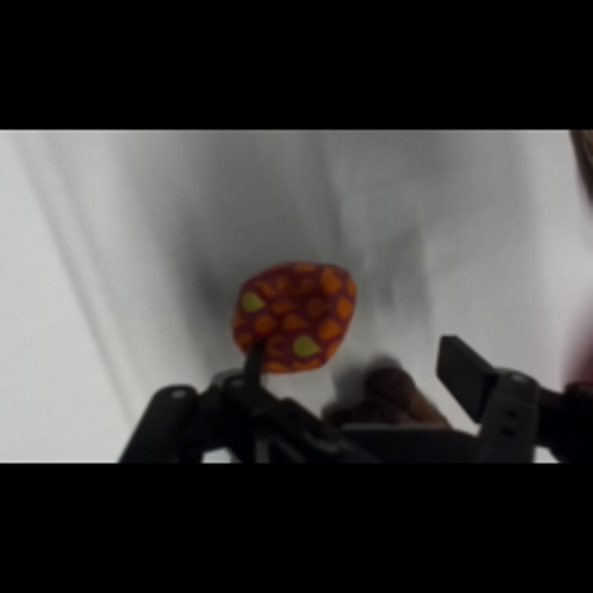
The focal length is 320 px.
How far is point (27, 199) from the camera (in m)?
0.183
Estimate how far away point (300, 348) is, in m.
0.155
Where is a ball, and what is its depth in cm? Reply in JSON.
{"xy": [295, 316], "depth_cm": 15.9}
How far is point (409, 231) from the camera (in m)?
0.200
